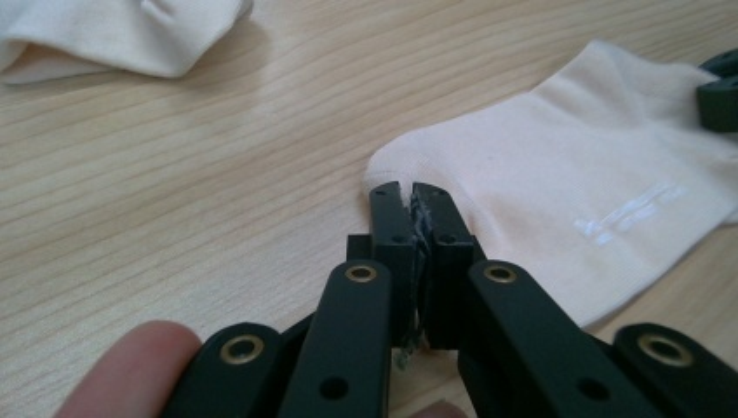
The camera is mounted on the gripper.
Let me know the depth of the spot at pixel (242, 267). Round it. Answer in a sentence. From the lens, the spot at pixel (242, 267) is about 11 centimetres away.
Depth to the spot at pixel (220, 326), please. Round it. Answer in a sentence. In this image, the depth of the spot at pixel (220, 326) is roughly 10 centimetres.
So how far away from us is the spot at pixel (401, 368) in this picture? Round it. Answer in a sentence. In camera coordinates, the spot at pixel (401, 368) has a depth of 10 centimetres.
does the camera sit more than 20 centimetres from the spot at pixel (573, 140) Nope.
Estimate how far from the lens the spot at pixel (483, 298) is. Round it. Answer in a sentence. The distance between the lens and the spot at pixel (483, 298) is 7 centimetres.
How far off is the spot at pixel (32, 42) from whoever took this picture? Round it. Answer in a sentence. The camera sees the spot at pixel (32, 42) at a depth of 12 centimetres.
Less than 5 centimetres between the lens and the spot at pixel (583, 291)? Nope.
